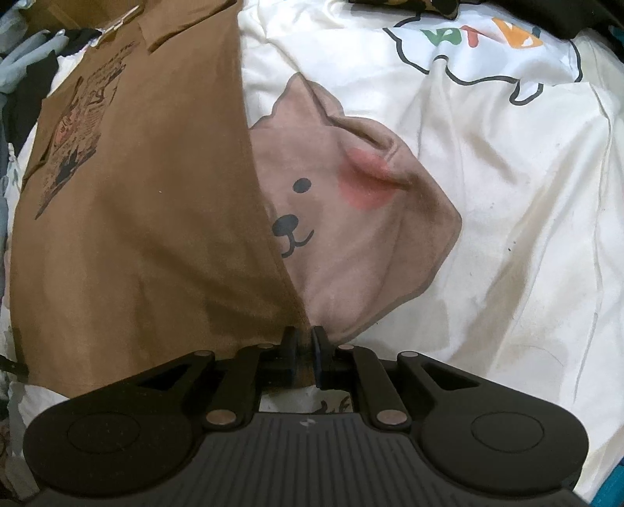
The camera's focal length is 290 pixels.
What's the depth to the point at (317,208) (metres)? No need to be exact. 0.16 m.
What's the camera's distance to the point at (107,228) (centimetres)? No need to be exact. 18 cm.
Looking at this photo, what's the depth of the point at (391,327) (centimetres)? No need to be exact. 13 cm.
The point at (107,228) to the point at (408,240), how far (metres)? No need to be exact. 0.20 m.
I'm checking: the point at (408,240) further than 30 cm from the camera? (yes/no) No.
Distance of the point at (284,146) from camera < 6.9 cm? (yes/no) No.
